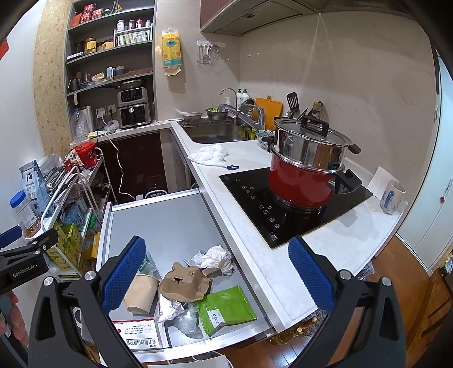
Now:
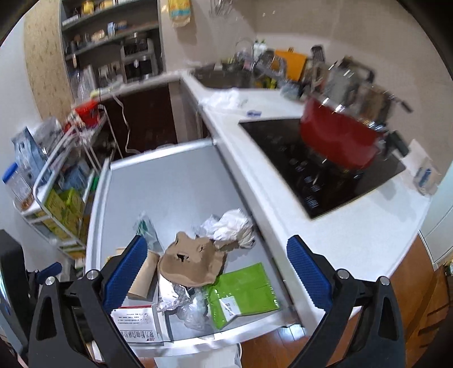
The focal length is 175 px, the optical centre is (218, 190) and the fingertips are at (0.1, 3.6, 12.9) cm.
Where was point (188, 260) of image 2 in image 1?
[182, 282]
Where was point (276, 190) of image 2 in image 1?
[245, 229]
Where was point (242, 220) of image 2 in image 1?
[223, 253]
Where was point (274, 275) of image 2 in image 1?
[251, 294]
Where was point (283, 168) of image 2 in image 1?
[251, 213]
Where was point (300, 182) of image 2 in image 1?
[264, 222]
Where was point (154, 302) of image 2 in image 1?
[156, 316]
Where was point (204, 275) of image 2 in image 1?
[195, 293]
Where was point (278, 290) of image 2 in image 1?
[254, 305]
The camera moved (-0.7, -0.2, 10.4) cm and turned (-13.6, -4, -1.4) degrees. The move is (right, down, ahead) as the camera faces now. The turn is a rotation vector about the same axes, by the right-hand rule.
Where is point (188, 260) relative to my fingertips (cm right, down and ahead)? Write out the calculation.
In image 1: (182, 282)
Lens distortion: too large to triangulate
Estimated depth ≈ 24.6 cm
Right of the camera ≈ -4.5 cm
Down from the camera ≈ 10.5 cm
From the fingertips = (right, down, depth) - fingertips = (-4.5, 10.5, 24.6) - (0.1, 3.6, 12.9) = (-4.6, 6.9, 11.7) cm
Between the fingers? no
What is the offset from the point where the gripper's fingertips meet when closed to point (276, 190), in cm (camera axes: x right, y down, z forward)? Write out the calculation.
In image 1: (245, 229)
Lens distortion: small
Without the rotation = (245, 229) rotated by (13.6, 4, 1.4) degrees = (256, 188)
Parallax in x = 256 - 276 = -20 px
Pixels from centre = 256 - 218 = 38 px
Depth = (focal length · move right - pixels from centre · move ahead) / parallax = (175 · (-0.7) - 38 · 10.4) / (-20) = (-122.5 - 395.2) / (-20) = -517.7 / (-20) = 25.9 cm
Right of the camera ≈ 8.9 cm
Down from the camera ≈ -0.1 cm
From the fingertips = (right, down, depth) - fingertips = (8.9, -0.1, 25.9) - (0.1, 3.6, 12.9) = (8.8, -3.7, 13.0) cm
Between the fingers? no
